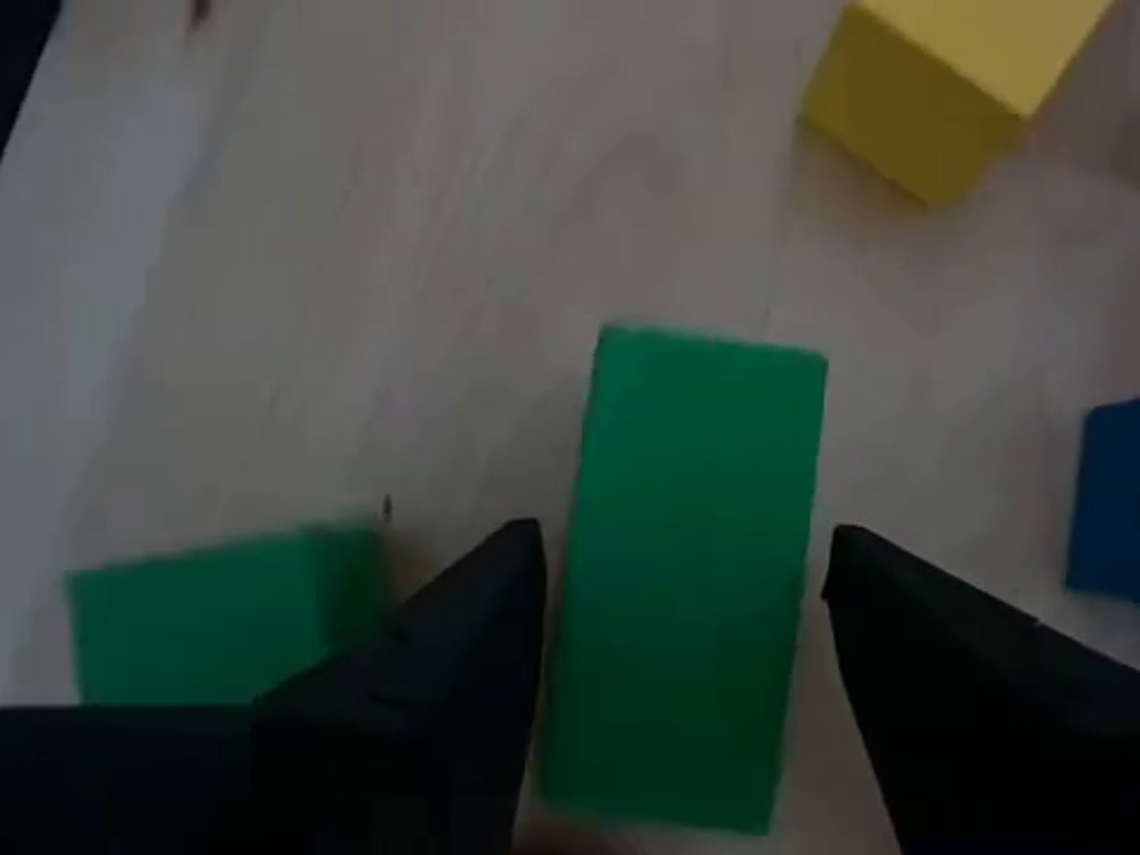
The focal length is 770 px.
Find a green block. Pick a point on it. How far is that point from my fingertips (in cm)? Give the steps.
Where the fingertips would meet: at (682, 560), depth ≈ 10.9 cm
Green block: at (704, 416), depth ≈ 9.3 cm
Ahead = object depth − fingertip depth = 9.3 − 10.9 = -1.6 cm
Right of the fingertips ≈ 0.1 cm
Down from the fingertips ≈ -2.0 cm
Total distance = √(ahead² + right² + down²) = √((-1.6)² + 0.1² + (-2.0)²) = 2.6 cm
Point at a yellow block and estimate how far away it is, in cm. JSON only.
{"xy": [941, 70], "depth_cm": 10.2}
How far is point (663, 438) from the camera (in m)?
0.09
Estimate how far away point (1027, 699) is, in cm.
6.2
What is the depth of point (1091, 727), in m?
0.06
